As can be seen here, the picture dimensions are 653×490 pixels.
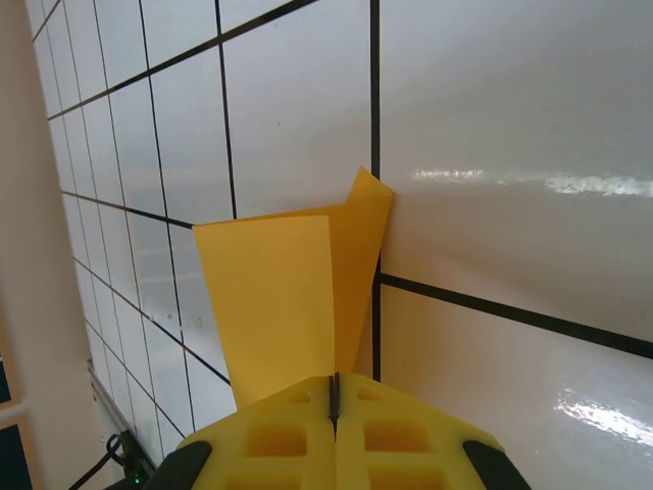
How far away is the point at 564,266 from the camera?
9.9cm

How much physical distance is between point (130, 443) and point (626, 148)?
60.0 cm

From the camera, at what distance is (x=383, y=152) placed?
0.14 metres

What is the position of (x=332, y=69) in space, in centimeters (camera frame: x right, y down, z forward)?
(0.2, -6.5, 14.5)

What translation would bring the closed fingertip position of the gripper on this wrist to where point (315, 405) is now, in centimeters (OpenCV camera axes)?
(-0.4, -0.5, -1.9)

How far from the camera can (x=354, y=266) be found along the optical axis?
12.9cm

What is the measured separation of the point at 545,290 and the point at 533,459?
0.05 m

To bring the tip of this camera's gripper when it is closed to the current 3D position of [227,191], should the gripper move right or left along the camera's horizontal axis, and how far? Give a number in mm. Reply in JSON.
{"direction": "left", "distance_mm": 56}

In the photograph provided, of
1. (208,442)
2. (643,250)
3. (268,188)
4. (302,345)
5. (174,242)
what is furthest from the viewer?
(174,242)

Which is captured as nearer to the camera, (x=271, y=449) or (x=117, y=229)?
(x=271, y=449)

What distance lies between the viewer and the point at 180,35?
22.6cm

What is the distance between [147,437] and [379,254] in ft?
1.50

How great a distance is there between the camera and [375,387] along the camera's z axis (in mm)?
81

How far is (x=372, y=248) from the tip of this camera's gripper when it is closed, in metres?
0.06

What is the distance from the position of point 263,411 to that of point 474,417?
0.273 feet

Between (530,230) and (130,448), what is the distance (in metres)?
0.57

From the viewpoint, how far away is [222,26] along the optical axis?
0.19 m

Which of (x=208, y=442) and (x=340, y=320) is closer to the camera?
(x=208, y=442)

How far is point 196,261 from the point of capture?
266mm

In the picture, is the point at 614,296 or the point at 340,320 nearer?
the point at 614,296

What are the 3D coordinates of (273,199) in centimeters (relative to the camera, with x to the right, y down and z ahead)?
(-2.4, -2.3, 18.7)

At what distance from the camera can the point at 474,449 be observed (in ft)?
0.20

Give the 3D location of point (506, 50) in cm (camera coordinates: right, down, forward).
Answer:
(4.5, -5.0, 10.0)

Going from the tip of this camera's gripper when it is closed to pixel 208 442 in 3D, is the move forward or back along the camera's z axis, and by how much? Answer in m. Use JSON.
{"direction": "back", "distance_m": 0.030}

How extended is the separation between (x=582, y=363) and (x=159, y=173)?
0.27 m

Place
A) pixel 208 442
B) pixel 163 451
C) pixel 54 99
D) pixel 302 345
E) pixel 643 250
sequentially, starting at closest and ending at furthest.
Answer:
pixel 208 442 → pixel 643 250 → pixel 302 345 → pixel 163 451 → pixel 54 99

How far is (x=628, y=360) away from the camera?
9.3cm
